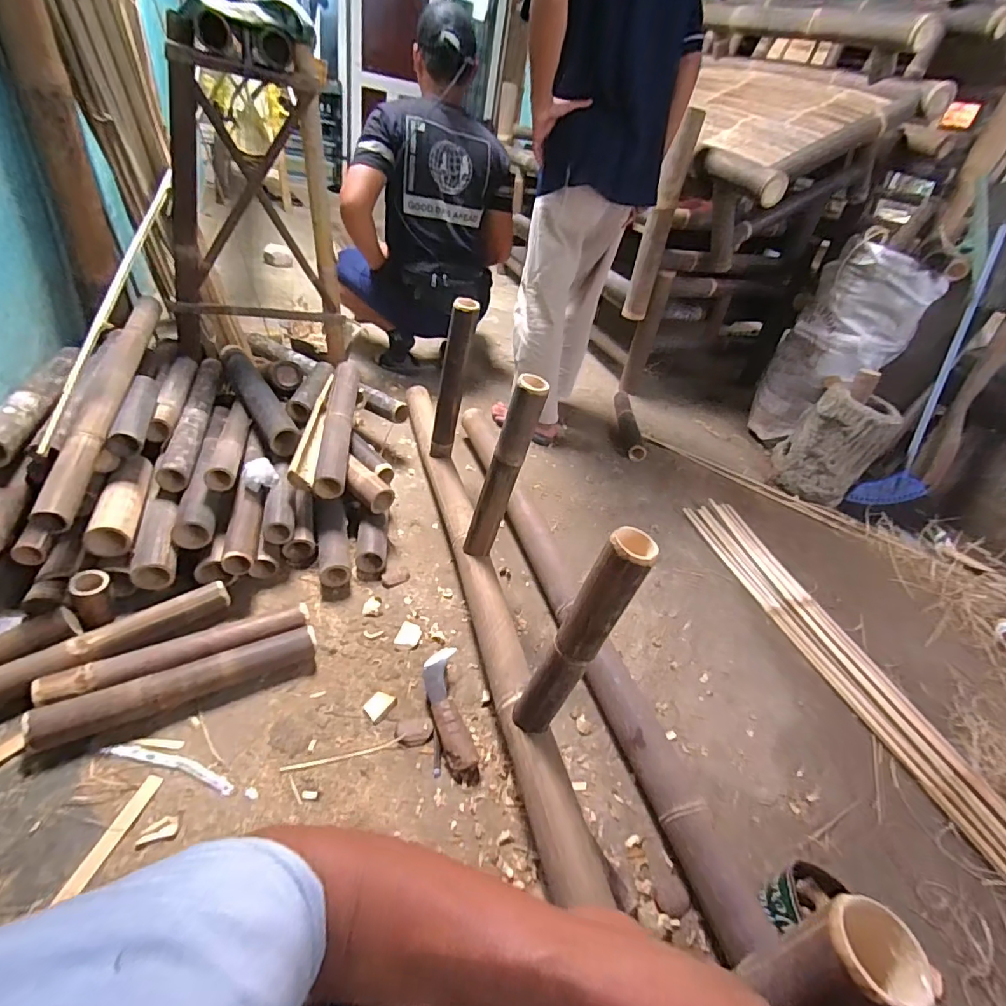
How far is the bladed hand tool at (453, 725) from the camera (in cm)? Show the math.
Opposite edges: (439, 649), (467, 786)
True span across the view ≈ 24.8 cm
Apparent span = √((467 - 439)² + (786 - 649)²) = 140 px
Focal length ≈ 500 px
Distance = focal length · true span / apparent span = 500 · 24.8 / 140 = 88.6 cm
